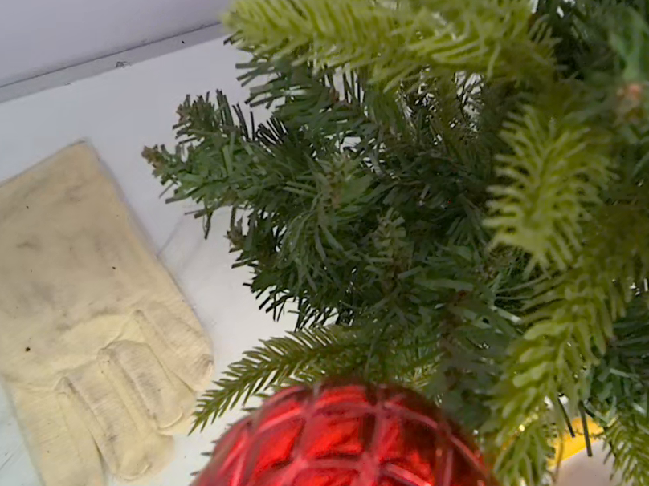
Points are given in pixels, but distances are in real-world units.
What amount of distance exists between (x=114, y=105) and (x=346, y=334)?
37.3cm

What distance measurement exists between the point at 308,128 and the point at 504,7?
0.111 m

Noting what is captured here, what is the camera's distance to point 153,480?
37.0 cm

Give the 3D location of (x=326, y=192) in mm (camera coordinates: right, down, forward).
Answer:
(1, -13, 147)

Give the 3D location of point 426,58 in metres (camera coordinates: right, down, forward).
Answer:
(0.020, -0.034, 0.106)

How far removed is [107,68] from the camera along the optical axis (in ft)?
1.669

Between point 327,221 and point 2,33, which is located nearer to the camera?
point 327,221

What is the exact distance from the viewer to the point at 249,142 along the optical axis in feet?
0.616

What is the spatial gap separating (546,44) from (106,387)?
37.0 cm

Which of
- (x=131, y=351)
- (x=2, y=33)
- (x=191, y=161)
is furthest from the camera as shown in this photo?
(x=2, y=33)

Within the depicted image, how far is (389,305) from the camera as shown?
0.166m

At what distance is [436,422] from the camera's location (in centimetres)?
8.1

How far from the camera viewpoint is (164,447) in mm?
375

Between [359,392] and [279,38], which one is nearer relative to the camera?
[359,392]

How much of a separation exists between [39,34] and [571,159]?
52.3 centimetres

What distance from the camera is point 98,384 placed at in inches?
15.23

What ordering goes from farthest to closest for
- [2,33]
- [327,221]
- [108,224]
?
[2,33]
[108,224]
[327,221]

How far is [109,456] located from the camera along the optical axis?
368 mm

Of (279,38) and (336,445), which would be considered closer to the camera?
(336,445)

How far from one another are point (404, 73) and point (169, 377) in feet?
1.072

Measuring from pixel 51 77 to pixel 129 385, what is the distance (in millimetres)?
285

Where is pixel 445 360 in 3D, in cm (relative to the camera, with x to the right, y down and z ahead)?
(3.5, 3.2, 15.3)

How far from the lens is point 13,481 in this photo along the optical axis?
1.206ft
